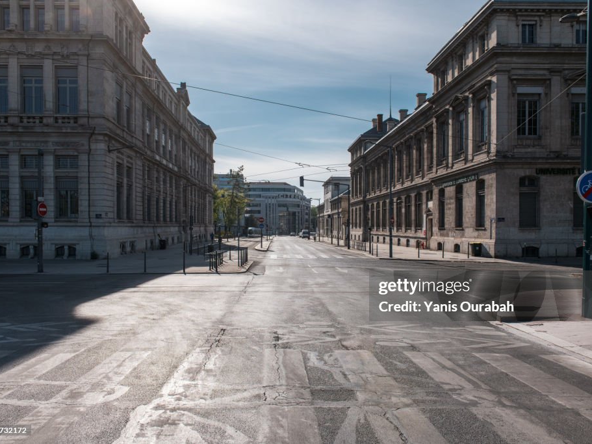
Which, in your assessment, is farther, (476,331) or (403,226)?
(403,226)

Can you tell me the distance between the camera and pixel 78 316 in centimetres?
1083

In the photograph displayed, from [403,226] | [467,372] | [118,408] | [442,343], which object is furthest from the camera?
[403,226]

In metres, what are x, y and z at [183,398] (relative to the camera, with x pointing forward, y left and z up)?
(5.37, 1.36, -2.13)

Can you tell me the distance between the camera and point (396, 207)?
5945 centimetres

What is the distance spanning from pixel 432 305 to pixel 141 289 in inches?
391

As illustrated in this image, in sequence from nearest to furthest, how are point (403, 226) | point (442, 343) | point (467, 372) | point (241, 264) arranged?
point (467, 372) → point (442, 343) → point (241, 264) → point (403, 226)

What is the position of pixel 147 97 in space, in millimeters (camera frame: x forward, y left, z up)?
(44315, 14803, 12418)

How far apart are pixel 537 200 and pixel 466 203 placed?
18.2ft

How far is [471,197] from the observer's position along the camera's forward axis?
35.6 meters

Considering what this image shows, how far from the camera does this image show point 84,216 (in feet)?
103

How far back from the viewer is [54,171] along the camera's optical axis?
1231 inches

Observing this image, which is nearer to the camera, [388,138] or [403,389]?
[403,389]

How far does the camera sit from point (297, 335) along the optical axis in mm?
8743

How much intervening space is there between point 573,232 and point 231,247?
107ft

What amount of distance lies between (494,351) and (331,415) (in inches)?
164

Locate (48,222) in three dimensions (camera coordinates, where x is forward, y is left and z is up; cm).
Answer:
(3115, 1725, 0)

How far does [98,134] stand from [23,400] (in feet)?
95.8

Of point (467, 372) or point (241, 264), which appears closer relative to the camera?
point (467, 372)

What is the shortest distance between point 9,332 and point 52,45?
28.7 meters

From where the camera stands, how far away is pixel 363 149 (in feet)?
259

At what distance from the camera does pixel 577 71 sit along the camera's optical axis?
3126cm

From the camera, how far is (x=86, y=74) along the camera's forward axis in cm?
3126
